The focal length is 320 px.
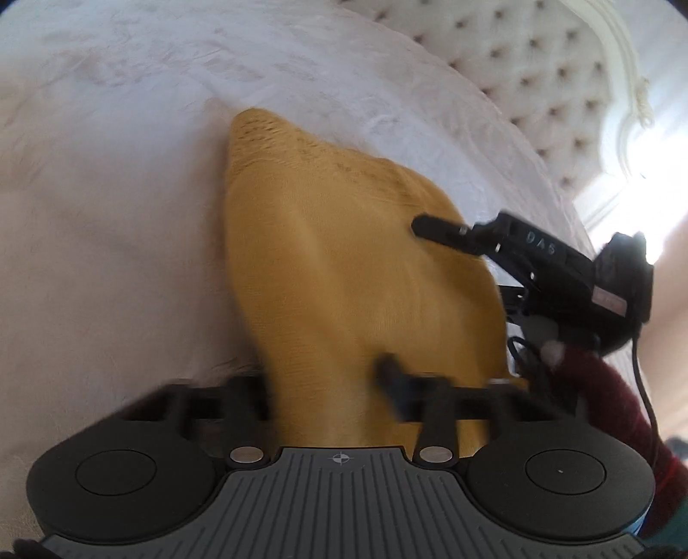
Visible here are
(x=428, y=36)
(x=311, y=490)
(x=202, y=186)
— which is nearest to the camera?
(x=311, y=490)

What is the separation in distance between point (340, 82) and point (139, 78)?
0.972 ft

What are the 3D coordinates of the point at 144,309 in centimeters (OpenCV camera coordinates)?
(-7.2, 0.9, 10.0)

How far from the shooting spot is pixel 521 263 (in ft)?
0.593

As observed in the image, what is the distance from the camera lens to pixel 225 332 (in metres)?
0.115

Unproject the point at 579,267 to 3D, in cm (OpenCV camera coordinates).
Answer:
(14.9, -1.1, 15.7)

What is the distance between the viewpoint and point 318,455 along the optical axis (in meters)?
0.061

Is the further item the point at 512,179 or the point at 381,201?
the point at 512,179

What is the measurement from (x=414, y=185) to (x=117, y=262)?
195 mm

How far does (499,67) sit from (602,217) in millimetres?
749

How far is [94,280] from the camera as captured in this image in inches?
3.65

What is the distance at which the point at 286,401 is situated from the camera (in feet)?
0.325

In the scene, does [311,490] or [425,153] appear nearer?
[311,490]

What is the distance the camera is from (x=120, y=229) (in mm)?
109

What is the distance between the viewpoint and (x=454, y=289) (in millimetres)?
191

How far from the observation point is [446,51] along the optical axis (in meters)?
0.847

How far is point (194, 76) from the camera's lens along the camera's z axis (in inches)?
7.46

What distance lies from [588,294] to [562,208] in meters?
0.759

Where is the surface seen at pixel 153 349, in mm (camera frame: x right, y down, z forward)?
(-65, 22, 94)

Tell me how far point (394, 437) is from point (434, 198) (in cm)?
17.8

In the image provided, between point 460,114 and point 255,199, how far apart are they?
76.0 cm

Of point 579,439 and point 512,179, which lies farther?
point 512,179

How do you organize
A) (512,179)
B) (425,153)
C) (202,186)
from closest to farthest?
1. (202,186)
2. (425,153)
3. (512,179)
